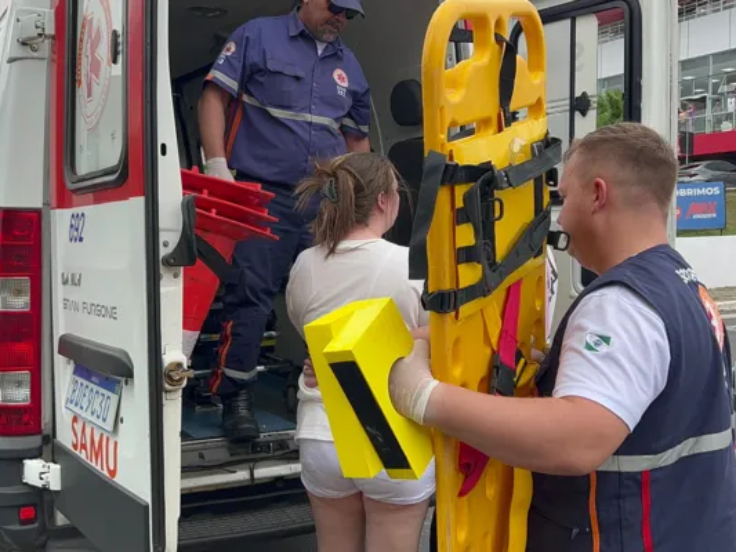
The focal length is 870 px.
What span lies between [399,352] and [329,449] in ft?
3.30

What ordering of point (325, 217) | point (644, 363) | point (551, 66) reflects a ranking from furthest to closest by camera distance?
point (551, 66) > point (325, 217) > point (644, 363)

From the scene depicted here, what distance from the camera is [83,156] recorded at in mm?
2819

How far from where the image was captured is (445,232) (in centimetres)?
161

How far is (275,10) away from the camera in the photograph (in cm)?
534

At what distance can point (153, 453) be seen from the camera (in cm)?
237

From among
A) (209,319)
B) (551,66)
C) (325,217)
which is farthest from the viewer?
(209,319)

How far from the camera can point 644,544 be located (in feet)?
5.40

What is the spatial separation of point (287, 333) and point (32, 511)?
230 cm

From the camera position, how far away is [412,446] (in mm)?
1608

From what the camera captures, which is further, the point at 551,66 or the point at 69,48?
the point at 551,66

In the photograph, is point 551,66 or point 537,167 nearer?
point 537,167

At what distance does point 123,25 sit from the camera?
246 cm

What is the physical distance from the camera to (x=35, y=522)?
9.65ft

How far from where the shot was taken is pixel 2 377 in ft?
9.68

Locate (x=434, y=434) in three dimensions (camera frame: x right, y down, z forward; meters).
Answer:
(0.13, 0.30, 1.67)

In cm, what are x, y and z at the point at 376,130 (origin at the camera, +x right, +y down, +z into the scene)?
(5, -87, 521)

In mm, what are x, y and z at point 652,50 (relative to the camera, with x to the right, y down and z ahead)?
(1014, -806, 3160)

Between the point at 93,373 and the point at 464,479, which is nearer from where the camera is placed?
the point at 464,479

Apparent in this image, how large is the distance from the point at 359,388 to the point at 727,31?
40555 mm

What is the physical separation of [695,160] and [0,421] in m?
42.3

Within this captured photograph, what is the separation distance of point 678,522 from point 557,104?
2.18 meters

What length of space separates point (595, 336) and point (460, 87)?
0.53 meters
